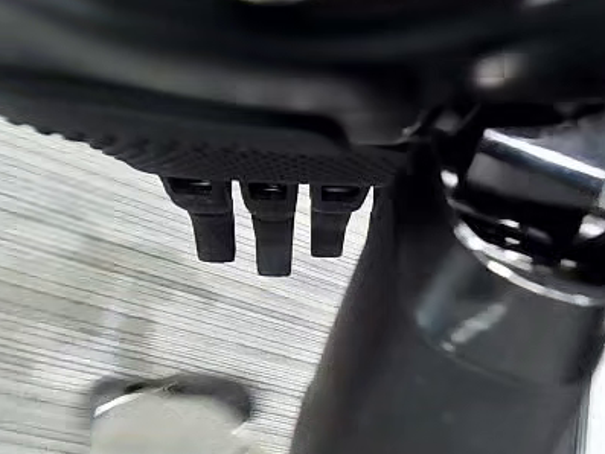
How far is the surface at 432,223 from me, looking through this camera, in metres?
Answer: 0.070 metres
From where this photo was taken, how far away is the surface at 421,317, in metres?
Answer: 0.072 metres
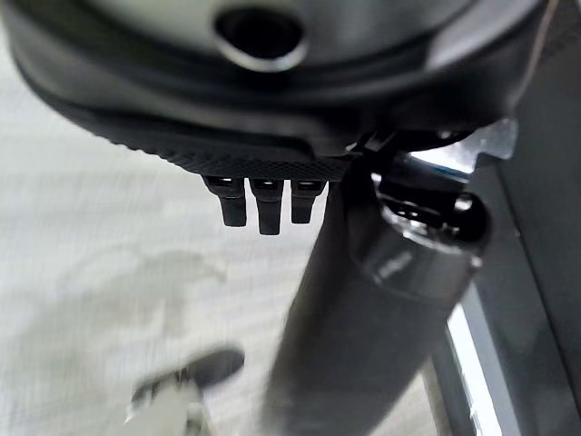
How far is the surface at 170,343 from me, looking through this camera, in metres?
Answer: 0.524 metres
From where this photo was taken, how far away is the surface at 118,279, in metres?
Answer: 0.515 metres
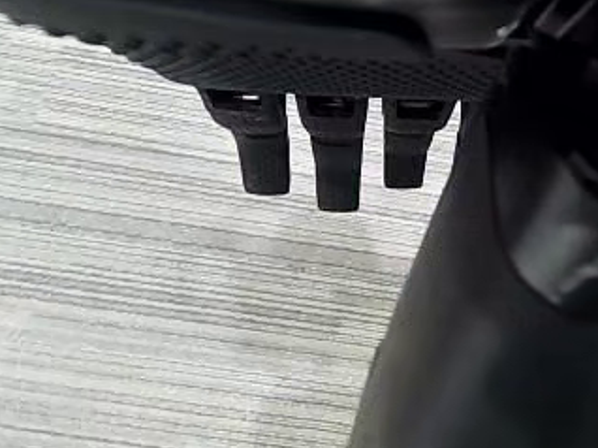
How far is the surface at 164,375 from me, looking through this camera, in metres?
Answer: 0.497 metres
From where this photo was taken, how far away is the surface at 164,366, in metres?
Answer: 0.498 metres
